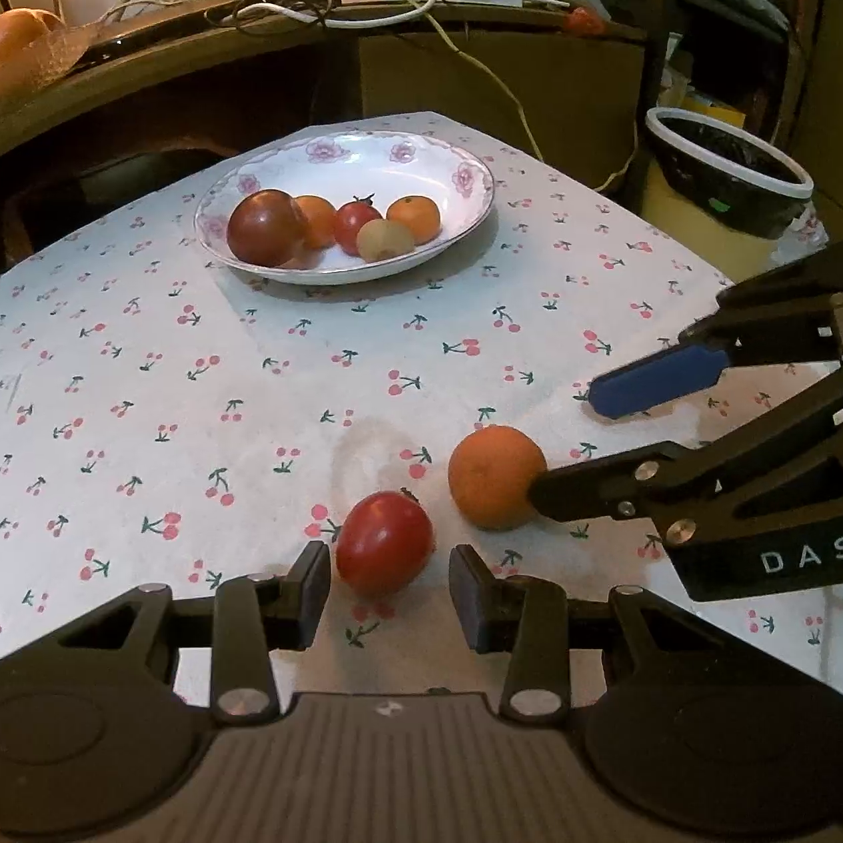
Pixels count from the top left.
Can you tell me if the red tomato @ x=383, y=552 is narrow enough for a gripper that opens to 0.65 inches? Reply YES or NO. NO
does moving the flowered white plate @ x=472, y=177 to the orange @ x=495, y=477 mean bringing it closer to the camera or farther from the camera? closer
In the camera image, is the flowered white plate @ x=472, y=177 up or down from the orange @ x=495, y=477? up
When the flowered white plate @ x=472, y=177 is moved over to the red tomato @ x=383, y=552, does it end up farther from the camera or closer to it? closer
